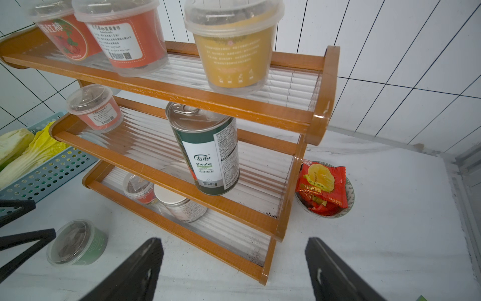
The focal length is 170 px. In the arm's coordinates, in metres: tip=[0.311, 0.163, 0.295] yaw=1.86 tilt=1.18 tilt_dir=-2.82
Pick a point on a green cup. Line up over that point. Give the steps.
Green cup: pixel (78, 242)
Going straight down, the gripper lands at: (244, 288)
Gap right in the image ≈ -0.318 m
Gap up in the image ≈ 0.059 m
Image right, in the arm's axes = (cos(yaw), sin(yaw)) = (cos(1.86), sin(1.86)) = (-0.285, 0.958)
Image up, in the arm's axes = (-sin(yaw), cos(yaw)) = (-0.958, -0.285)
Move = gap right × image right + gap up × image up = -0.318 × (-0.285, 0.958) + 0.059 × (-0.958, -0.285) = (0.034, -0.321) m
Target = tip + move = (0.311, 0.163) + (0.034, -0.321) = (0.345, -0.158) m
Distance to move = √(0.034² + (-0.321)²) = 0.323 m
Lined up to begin with (within 0.02 m)? 0.323 ≥ 0.02, so no
